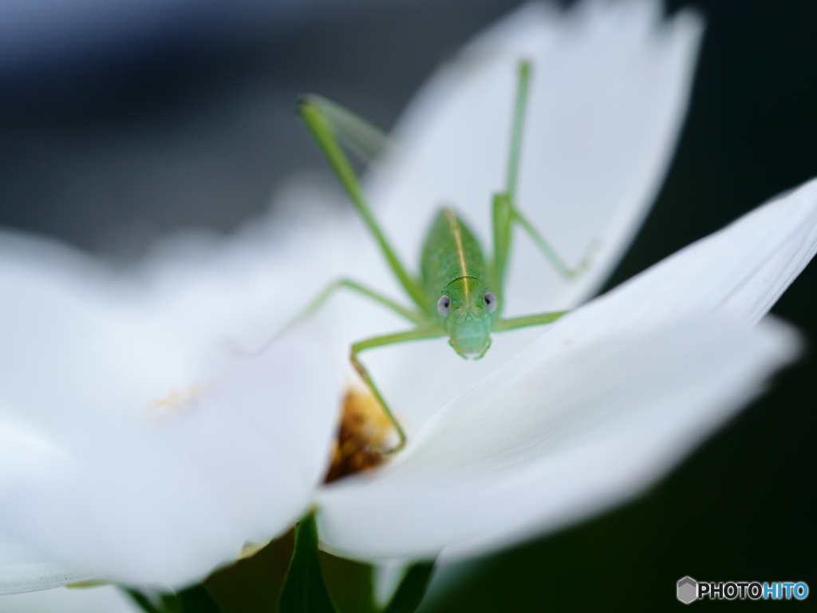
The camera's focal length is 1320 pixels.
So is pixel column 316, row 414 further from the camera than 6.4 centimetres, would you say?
Yep.

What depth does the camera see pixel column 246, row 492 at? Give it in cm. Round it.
I'd say 9 centimetres.

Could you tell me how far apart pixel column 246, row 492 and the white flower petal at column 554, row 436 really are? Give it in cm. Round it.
My estimate is 2 centimetres.

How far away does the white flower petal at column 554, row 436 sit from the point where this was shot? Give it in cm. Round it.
Its depth is about 9 centimetres.

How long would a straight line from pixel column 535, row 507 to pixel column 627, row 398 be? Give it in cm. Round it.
Close to 1 centimetre.

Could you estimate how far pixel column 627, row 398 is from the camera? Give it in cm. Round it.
9 centimetres from the camera.

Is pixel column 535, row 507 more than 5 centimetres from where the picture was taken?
Yep.

